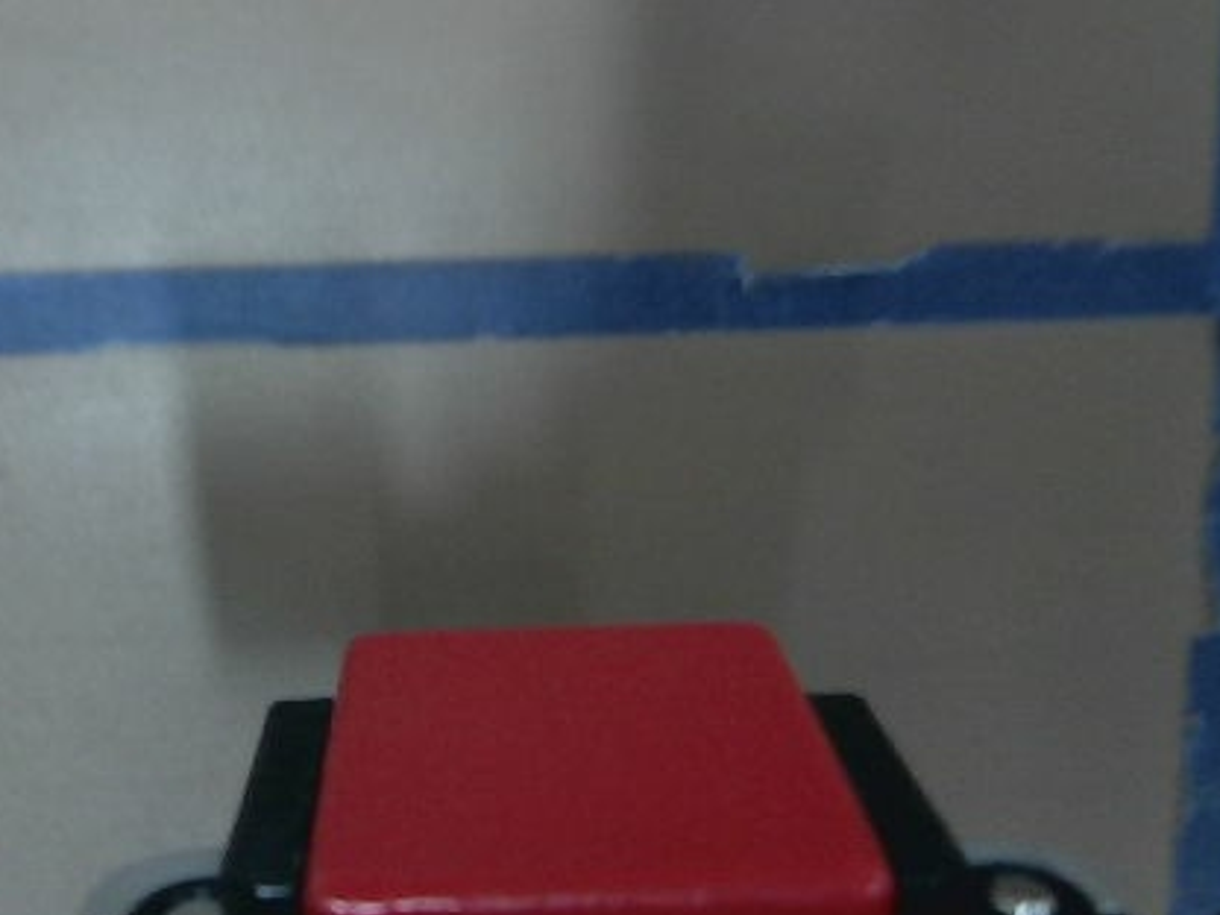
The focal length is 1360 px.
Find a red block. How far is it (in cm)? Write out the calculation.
Location: (555, 805)
Edge pixels: (321, 803), (854, 803)
Apparent span = 854 − 321 = 533 px
Physical span ≈ 5.1 cm
Depth = focal length × physical span / apparent span = 1360 × 5.1 / 533 = 13.0 cm
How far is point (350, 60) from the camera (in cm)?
18.5
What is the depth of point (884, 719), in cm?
20.0
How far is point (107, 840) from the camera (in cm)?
20.5
